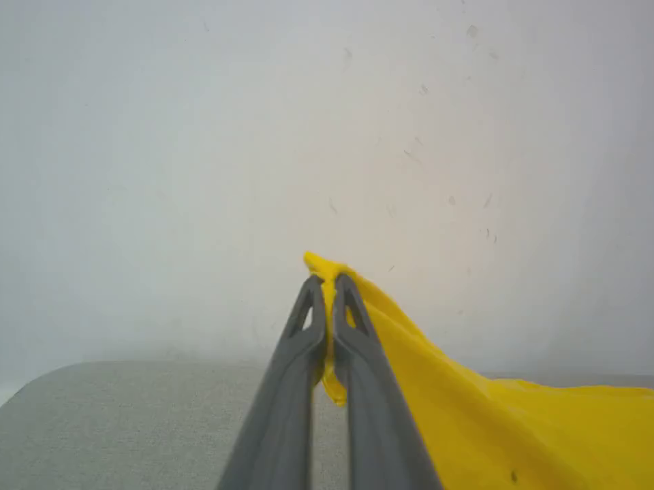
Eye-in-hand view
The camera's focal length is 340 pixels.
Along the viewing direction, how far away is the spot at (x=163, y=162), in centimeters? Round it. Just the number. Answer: 52
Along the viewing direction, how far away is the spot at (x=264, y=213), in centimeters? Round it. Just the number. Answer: 56
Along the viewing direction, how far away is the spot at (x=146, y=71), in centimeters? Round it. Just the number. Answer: 47
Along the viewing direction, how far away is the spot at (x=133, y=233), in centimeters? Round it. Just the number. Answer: 56
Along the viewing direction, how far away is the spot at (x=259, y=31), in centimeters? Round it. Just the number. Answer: 47
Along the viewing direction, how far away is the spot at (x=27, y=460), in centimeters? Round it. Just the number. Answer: 33
